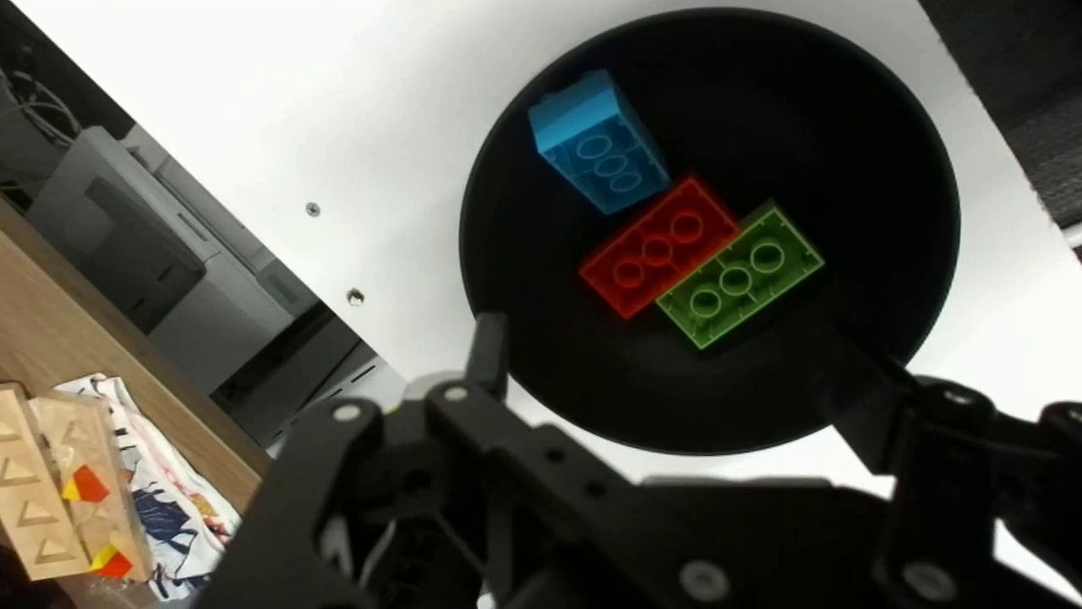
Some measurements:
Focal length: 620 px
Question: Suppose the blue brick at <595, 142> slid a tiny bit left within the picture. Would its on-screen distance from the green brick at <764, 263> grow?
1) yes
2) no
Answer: 1

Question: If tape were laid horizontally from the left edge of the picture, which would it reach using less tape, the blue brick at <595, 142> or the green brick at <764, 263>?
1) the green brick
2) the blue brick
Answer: 2

